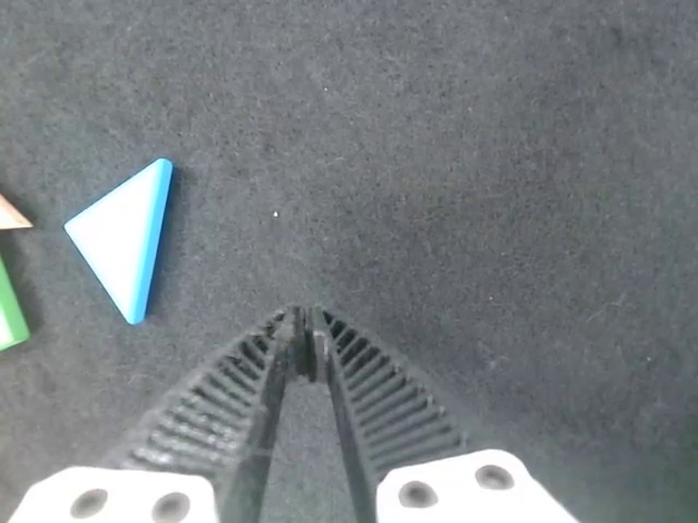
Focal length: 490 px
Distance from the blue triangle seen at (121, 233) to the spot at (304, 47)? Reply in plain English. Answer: I'd say 75 mm.
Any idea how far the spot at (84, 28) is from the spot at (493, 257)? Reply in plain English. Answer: 140 mm
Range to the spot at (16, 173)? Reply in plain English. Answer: Estimated at 151 mm.
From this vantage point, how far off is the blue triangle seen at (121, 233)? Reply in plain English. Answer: Maybe 140 mm.
